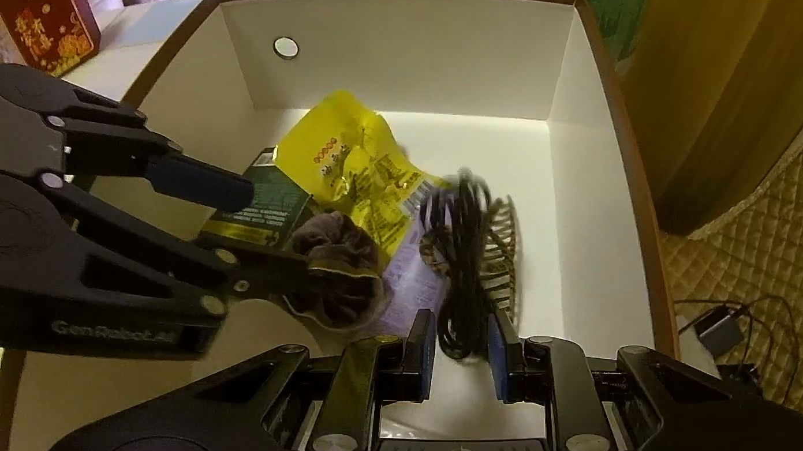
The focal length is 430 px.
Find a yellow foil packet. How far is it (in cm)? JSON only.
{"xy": [341, 153], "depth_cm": 23.1}
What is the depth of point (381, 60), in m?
0.270
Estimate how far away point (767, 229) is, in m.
0.506
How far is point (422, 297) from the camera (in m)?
0.219
